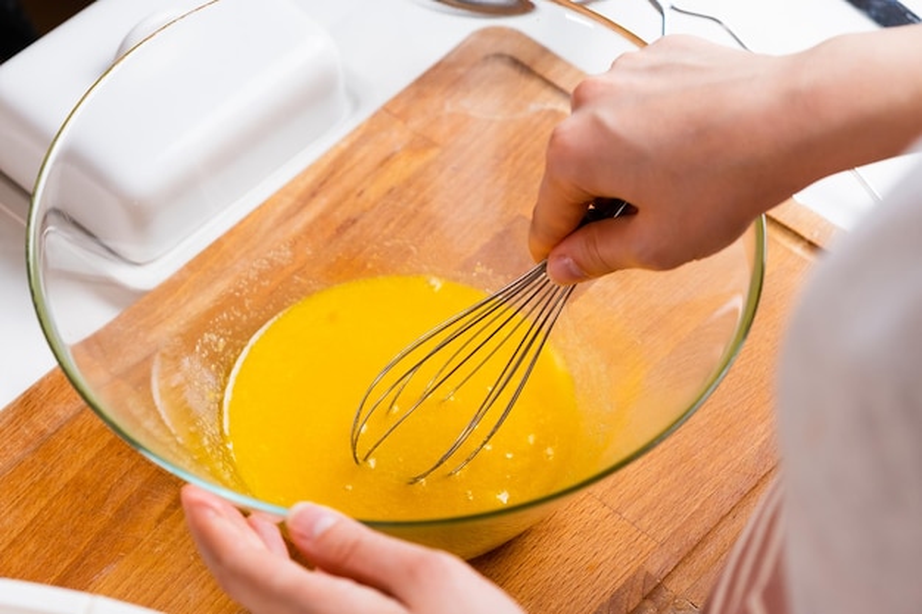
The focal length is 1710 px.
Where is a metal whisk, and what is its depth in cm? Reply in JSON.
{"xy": [466, 358], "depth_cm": 66.7}
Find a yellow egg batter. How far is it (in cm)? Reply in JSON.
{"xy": [327, 396], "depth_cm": 69.4}
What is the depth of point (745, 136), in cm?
54.6
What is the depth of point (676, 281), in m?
0.678
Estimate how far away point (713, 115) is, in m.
0.553
